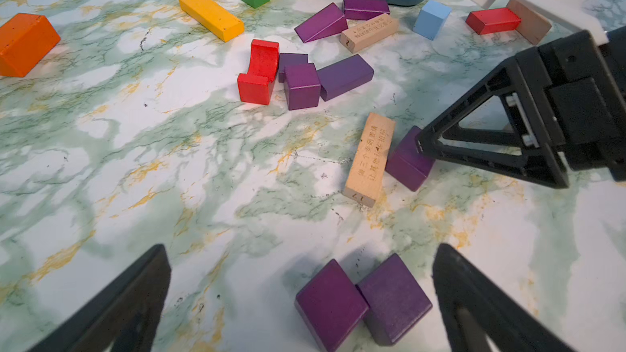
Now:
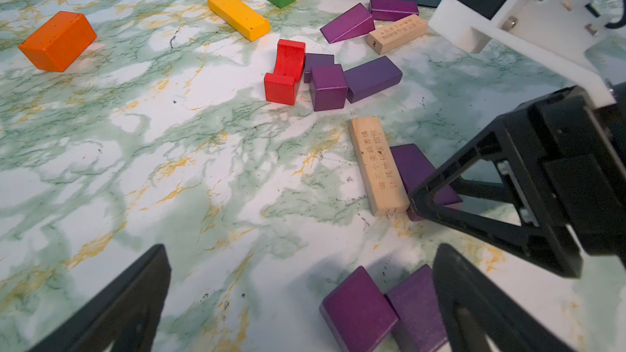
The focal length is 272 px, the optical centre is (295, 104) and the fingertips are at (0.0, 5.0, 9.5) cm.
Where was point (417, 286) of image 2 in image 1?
[387, 274]
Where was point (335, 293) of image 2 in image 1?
[308, 287]
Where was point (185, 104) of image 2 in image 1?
[157, 107]
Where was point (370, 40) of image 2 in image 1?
[343, 38]
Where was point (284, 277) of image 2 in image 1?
[260, 275]
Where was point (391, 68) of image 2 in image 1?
[363, 66]
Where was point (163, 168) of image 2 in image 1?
[134, 174]
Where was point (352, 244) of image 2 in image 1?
[326, 239]
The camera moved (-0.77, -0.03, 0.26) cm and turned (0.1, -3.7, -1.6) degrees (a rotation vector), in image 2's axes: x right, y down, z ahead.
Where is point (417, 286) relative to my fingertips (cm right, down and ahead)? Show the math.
Same point in image 1: (387, 274)
Lens distortion: small
Corrected for the turn = (387, 274) rotated by (-0.1, 3.7, 1.6) degrees = (402, 282)
Parallax in x = 402 - 417 = -15 px
Pixels from centre = 402 - 295 = 107 px
Depth = (focal length * move right - pixels from centre * move ahead) / parallax = (272 * (-0.77) - 107 * 0.26) / (-15) = (-209.44 - 27.82) / (-15) = -237.26 / (-15) = 15.8 cm
Right of the camera ~ 7.1 cm
Down from the camera ~ 10.0 cm
Offset = (right, down, depth) - fingertips = (7.1, 10.0, 15.8) - (0.0, 5.0, 9.5) = (7.1, 5.0, 6.3) cm
Would closing now pinch that exact spot? no
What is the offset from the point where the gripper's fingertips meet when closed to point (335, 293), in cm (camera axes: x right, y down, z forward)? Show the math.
Same point in image 1: (308, 287)
Lens distortion: small
Corrected for the turn = (308, 287) rotated by (-0.1, 3.7, 1.6) degrees = (321, 289)
Parallax in x = 321 - 335 = -14 px
Pixels from centre = 321 - 295 = 26 px
Depth = (focal length * move right - pixels from centre * move ahead) / parallax = (272 * (-0.77) - 26 * 0.26) / (-14) = (-209.44 - 6.76) / (-14) = -216.2 / (-14) = 15.4 cm
Right of the camera ~ 2.3 cm
Down from the camera ~ 10.1 cm
Offset = (right, down, depth) - fingertips = (2.3, 10.1, 15.4) - (0.0, 5.0, 9.5) = (2.3, 5.1, 5.9) cm
Would closing now pinch that exact spot? no
